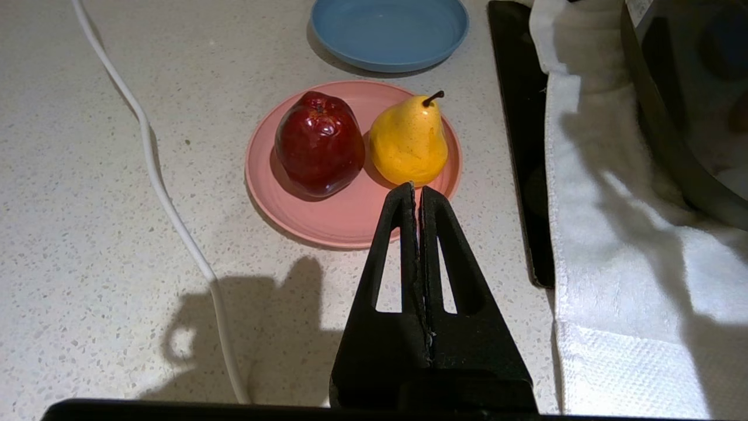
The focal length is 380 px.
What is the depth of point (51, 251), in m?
0.316
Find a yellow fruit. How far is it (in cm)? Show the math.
Location: (406, 135)
Endpoints: (370, 142), (444, 137)
Size in the image = √((444 - 370)² + (142 - 137)²) = 74 px
Real size ≈ 6.3 cm
Distance = focal length × real size / size in the image = 380 × 6.3 / 74 = 32.4 cm
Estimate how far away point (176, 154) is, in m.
0.375
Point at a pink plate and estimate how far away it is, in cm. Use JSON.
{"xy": [333, 221], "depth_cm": 33.5}
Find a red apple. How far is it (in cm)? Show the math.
Location: (320, 154)
Endpoints: (296, 102), (344, 187)
Size in the image = √((344 - 296)² + (187 - 102)²) = 98 px
Real size ≈ 7.8 cm
Distance = focal length × real size / size in the image = 380 × 7.8 / 98 = 30.2 cm
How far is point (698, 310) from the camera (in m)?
0.300
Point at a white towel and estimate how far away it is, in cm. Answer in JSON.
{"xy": [653, 262], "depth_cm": 31.9}
